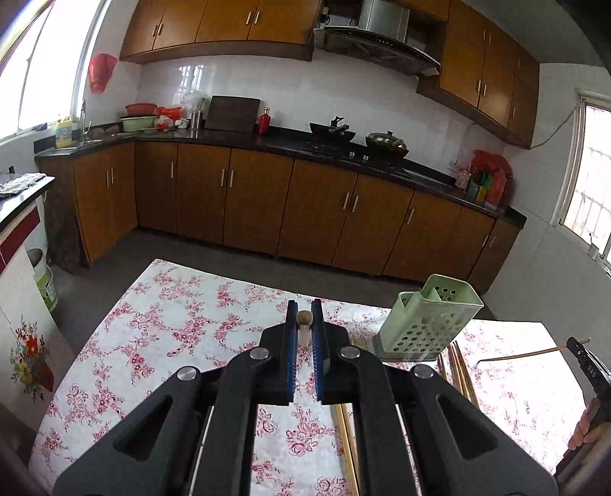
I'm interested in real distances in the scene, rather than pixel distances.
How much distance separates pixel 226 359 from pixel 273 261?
1.332 meters

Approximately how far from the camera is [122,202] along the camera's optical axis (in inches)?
48.48

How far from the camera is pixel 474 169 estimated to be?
1.596 meters

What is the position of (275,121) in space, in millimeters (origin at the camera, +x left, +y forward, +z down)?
(224, 1638, -980)

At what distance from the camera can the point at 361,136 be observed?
5.464 ft

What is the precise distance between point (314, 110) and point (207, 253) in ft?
4.319

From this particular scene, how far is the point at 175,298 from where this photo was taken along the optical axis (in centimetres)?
34.9

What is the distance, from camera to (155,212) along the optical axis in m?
1.441

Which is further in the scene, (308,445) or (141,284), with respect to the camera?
(141,284)

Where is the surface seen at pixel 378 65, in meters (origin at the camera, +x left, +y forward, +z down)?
(-0.579, 1.372, -1.431)

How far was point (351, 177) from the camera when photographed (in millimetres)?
1298

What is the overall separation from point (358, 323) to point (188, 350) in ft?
0.929

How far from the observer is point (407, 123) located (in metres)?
1.585

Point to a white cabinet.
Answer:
[23,305]

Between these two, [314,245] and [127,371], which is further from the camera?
[314,245]

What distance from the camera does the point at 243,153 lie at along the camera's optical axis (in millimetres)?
1245

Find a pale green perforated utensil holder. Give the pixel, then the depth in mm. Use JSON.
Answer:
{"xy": [428, 317], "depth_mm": 277}

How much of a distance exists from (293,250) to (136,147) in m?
1.338

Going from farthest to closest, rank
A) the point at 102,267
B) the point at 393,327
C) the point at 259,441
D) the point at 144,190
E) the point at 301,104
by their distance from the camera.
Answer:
the point at 301,104 → the point at 144,190 → the point at 102,267 → the point at 393,327 → the point at 259,441
